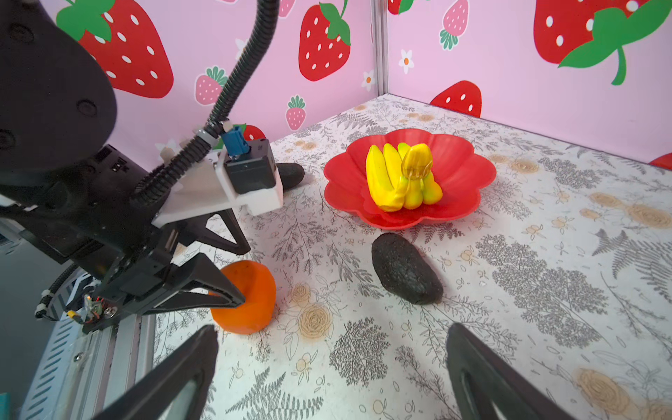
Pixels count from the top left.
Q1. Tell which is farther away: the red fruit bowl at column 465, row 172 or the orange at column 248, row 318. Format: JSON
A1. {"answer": "red fruit bowl"}

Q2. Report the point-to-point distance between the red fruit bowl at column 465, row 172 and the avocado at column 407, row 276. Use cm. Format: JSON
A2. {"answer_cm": 21.4}

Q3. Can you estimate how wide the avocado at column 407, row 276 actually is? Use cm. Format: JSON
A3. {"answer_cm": 5.1}

